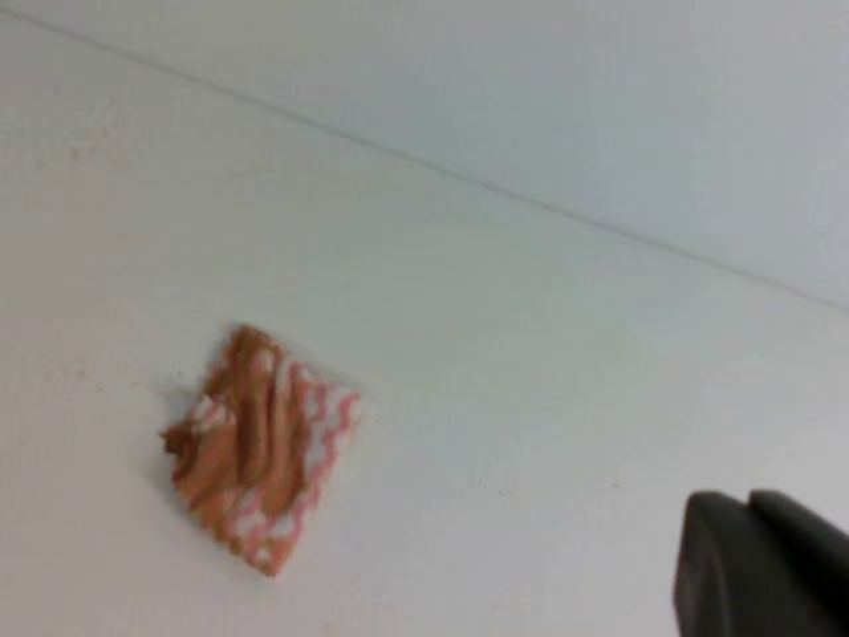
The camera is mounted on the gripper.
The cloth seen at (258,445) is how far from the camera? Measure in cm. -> 44.0 cm
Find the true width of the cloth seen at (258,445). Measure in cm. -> 8.4 cm
